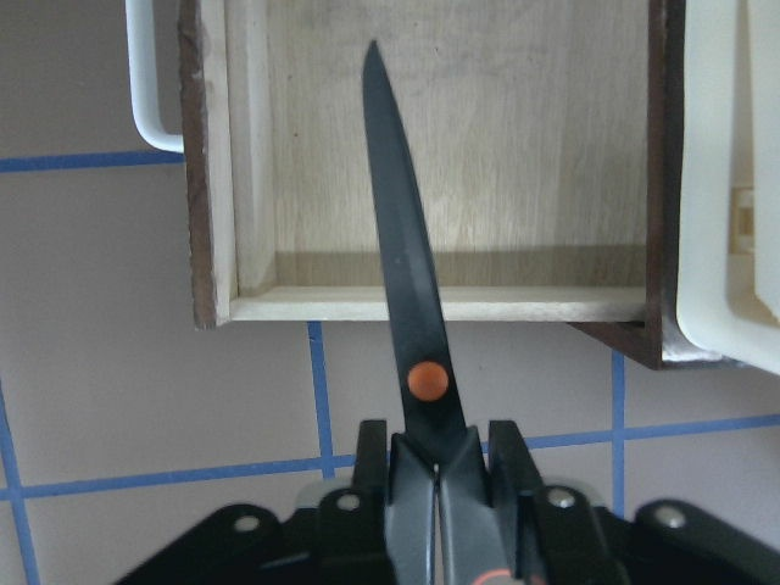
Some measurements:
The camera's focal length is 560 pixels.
To grasp the blade, the gripper must open about 1.2 cm.
The object referred to as the blade is roughly 9.9 cm long.
Of the blade and the handle at (141, 54), the camera is farther from the handle.
